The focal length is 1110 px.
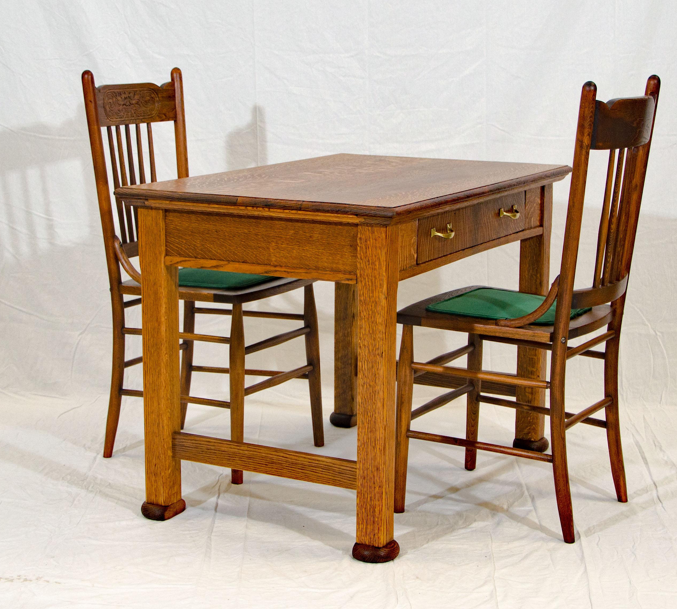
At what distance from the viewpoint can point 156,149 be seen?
13.9ft

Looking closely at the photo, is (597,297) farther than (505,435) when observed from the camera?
No

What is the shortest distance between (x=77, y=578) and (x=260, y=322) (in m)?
1.87

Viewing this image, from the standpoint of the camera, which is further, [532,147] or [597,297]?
[532,147]

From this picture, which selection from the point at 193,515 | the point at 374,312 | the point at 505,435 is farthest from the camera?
the point at 505,435

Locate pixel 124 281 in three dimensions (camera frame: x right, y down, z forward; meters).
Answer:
(-0.76, -0.08, 3.97)

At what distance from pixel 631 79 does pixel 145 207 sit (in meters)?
1.96

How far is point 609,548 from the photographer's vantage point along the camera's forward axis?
2795 mm

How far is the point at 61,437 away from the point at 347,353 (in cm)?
102

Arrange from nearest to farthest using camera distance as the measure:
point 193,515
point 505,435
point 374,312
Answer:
1. point 374,312
2. point 193,515
3. point 505,435

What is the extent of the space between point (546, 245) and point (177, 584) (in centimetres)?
150

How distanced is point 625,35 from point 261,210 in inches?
74.2

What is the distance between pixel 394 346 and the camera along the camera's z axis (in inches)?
103

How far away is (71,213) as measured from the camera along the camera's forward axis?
4283 millimetres

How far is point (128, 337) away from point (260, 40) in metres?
1.28

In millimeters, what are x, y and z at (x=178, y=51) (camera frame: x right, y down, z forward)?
(-602, -953, 4187)

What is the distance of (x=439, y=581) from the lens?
8.55 ft

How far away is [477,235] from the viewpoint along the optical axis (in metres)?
2.91

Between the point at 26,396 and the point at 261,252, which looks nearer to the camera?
the point at 261,252

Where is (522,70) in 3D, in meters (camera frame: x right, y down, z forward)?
(0.66, -0.84, 3.97)

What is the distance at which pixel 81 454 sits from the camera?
142 inches

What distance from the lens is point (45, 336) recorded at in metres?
4.37

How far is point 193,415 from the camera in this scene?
4.01 m
